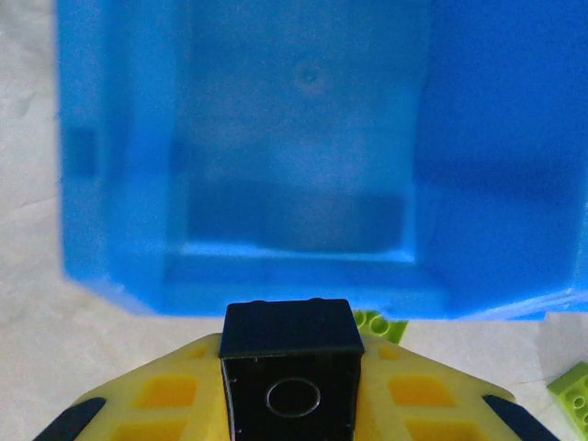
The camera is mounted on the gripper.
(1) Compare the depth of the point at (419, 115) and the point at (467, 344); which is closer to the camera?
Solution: point at (419, 115)
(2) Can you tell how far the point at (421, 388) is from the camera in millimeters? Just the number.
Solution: 69
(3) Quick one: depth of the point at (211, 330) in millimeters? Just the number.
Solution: 212
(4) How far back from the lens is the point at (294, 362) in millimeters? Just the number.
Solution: 77
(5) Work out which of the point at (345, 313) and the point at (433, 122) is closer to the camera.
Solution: point at (345, 313)
